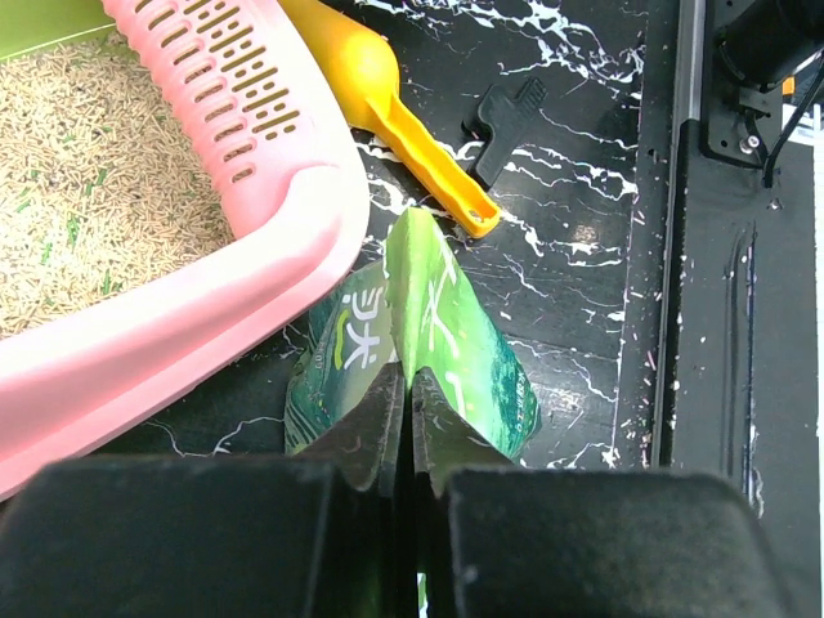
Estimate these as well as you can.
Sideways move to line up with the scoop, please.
9mm left, roughly.

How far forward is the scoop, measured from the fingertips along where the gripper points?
249mm in the pointing direction.

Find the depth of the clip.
It's about 374mm away.

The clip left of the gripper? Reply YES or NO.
NO.

